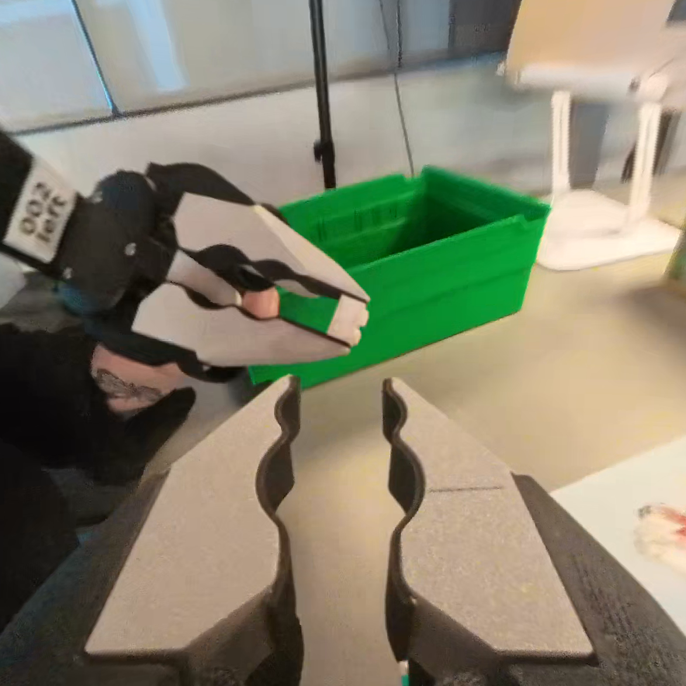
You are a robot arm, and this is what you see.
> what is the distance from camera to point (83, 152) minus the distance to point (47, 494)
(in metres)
2.48 m
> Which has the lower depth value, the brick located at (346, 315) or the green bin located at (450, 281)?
the brick
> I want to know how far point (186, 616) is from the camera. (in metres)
0.06 m
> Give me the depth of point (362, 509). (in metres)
0.30 m
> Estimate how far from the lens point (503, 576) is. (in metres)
0.07 m
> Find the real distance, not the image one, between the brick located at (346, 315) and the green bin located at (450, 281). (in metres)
0.26 m
